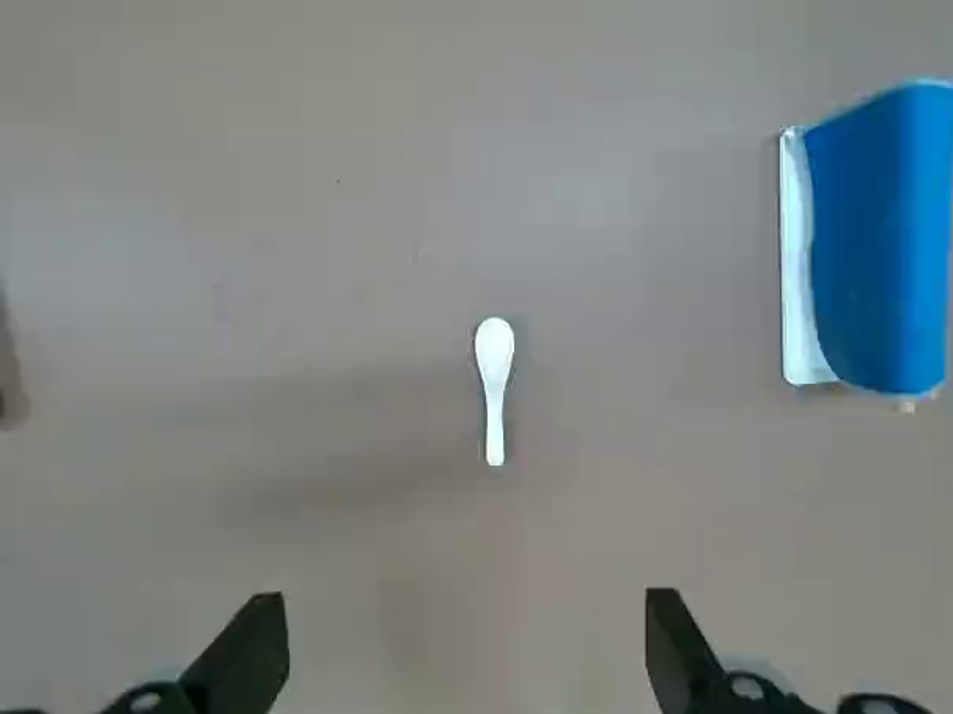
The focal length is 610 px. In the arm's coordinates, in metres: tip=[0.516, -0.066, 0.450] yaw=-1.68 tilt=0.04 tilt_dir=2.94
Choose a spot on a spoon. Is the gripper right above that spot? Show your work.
Spoon: pixel (494, 390)
Going straight down, the gripper lands at: (499, 366)
Error right in the picture: about -0.005 m
Error up in the picture: about -0.024 m
Picture right, in the arm's axes = (cos(yaw), sin(yaw)) = (cos(-1.68), sin(-1.68)) = (-0.109, -0.994)
Picture up, in the arm's axes = (-sin(yaw), cos(yaw)) = (0.994, -0.109)
Move = error right * picture right + error up * picture up = -0.005 * (-0.109, -0.994) + (-0.024) * (0.994, -0.109) = (-0.023, 0.008) m
New position = tip + move = (0.516, -0.066) + (-0.023, 0.008) = (0.493, -0.058) m
Distance to move = sqrt((-0.023)^2 + 0.008^2) = 0.024 m
Lined up (within 0.02 m)? 0.024 >= 0.02, so no
